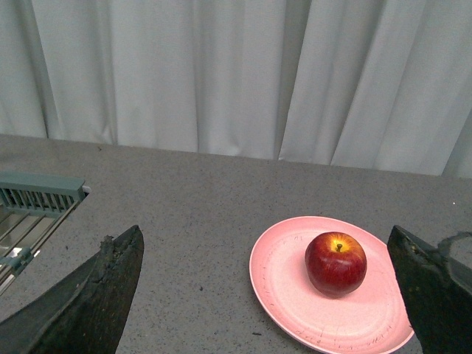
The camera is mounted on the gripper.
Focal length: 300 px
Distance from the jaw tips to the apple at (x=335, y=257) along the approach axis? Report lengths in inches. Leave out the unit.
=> 7.5
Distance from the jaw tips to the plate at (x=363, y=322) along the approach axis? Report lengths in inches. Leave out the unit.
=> 6.0
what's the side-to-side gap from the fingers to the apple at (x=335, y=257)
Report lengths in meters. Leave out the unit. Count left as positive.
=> -0.115
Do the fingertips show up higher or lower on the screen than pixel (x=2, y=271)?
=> higher
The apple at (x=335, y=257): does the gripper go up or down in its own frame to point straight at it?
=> down
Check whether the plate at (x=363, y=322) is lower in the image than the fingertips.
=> yes
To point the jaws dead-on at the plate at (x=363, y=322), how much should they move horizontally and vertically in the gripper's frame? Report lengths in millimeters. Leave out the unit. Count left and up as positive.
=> (-152, -274)
